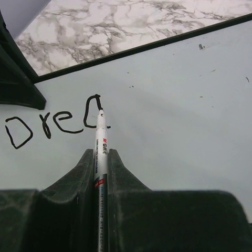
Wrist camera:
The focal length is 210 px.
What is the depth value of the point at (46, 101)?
22 centimeters
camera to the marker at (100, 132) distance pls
16 centimeters
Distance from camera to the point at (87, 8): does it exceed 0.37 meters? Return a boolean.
True
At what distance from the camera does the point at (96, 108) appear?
23 centimeters
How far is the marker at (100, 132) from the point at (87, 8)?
61 centimeters
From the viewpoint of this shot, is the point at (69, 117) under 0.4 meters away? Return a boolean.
True
